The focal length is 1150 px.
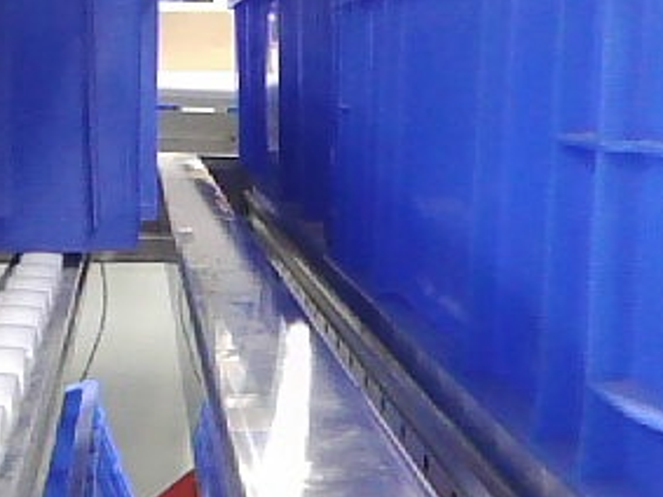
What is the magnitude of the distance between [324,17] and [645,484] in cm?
40.0

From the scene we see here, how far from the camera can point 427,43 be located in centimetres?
42.0

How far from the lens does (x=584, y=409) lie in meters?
0.287

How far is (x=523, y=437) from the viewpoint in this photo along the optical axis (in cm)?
32.6

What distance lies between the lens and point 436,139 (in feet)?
1.359

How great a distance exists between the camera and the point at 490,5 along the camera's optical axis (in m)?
0.349

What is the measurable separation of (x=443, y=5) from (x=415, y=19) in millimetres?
37

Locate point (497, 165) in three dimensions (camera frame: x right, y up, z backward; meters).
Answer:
(0.049, 0.025, -0.347)

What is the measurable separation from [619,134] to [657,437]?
6.7 centimetres

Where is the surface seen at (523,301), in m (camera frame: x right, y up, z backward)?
(0.054, -0.015, -0.329)

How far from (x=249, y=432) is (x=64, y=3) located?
347 millimetres

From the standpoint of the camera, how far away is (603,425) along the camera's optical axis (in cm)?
27.8

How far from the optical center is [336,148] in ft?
1.960

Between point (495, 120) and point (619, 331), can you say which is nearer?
point (619, 331)

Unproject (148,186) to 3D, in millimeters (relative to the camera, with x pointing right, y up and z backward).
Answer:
(-101, 34, -639)

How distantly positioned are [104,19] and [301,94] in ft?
0.417

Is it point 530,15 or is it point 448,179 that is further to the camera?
point 448,179

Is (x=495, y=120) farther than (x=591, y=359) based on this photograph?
Yes

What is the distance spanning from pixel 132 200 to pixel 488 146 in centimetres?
31.1

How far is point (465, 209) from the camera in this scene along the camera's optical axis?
15.14 inches

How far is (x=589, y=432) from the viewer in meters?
0.284
